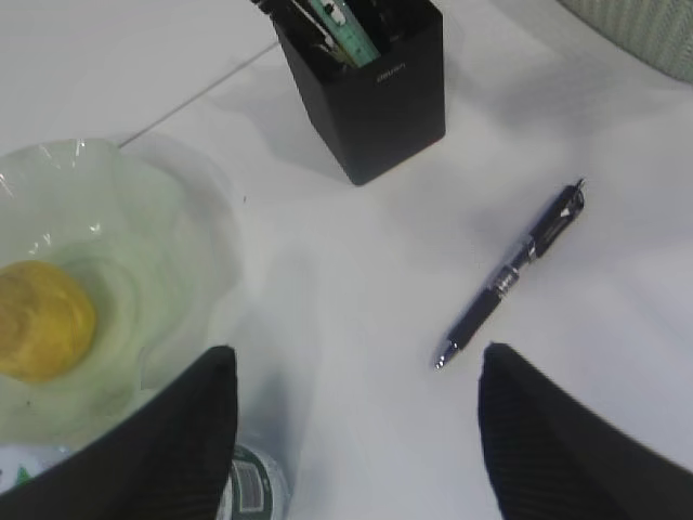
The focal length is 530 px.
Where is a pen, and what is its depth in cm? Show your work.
Position in the image: (561, 213)
Opposite edges: (435, 365), (582, 189)
Size in pixels = sqrt((582 - 435)**2 + (365 - 189)**2) = 229 px
True size ~ 14.0 cm
Depth = focal length * true size / size in pixels = 530 * 14.0 / 229 = 32.4 cm
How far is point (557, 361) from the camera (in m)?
0.298
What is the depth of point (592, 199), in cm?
33.4
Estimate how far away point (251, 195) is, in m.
0.382
